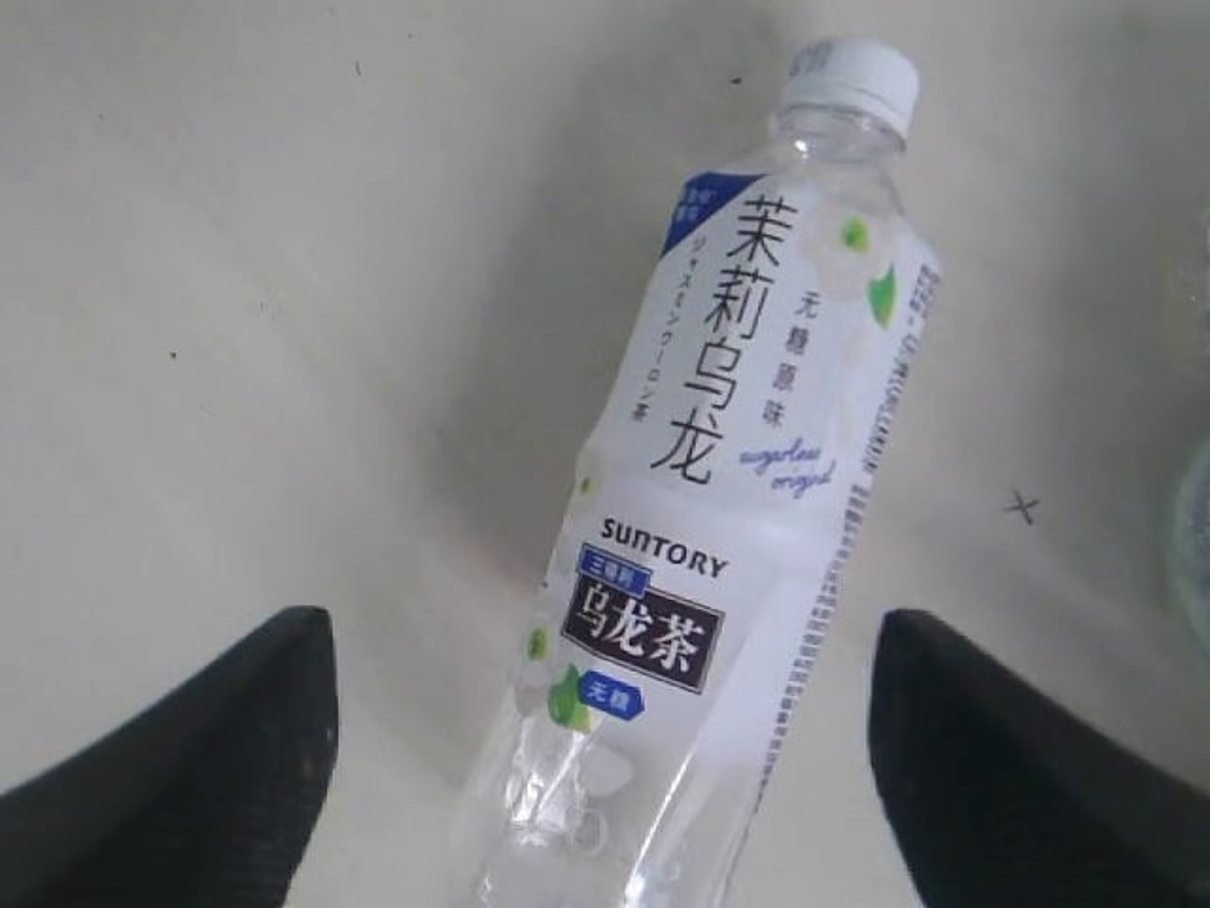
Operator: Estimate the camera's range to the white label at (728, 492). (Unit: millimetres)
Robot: 179 millimetres
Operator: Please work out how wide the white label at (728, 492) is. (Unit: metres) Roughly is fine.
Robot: 0.06 metres
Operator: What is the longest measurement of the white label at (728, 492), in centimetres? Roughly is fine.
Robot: 12 centimetres
